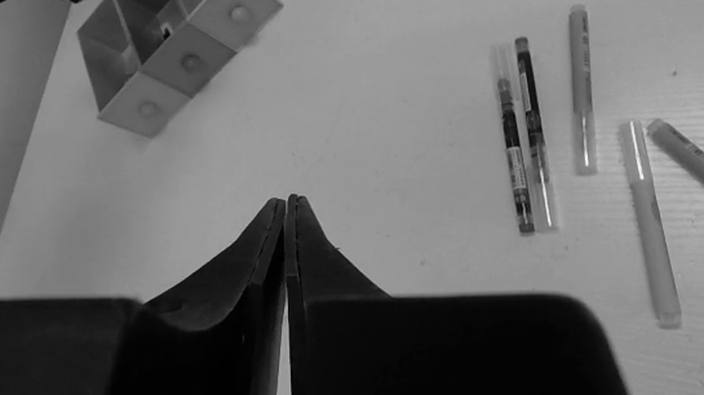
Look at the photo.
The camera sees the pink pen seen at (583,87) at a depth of 33.6 centimetres.
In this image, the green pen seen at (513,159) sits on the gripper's right.
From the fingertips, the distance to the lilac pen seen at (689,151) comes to 26.8 centimetres.
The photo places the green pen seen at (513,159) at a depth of 34.9 centimetres.
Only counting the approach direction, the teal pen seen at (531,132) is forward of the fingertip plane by 14.8 centimetres.
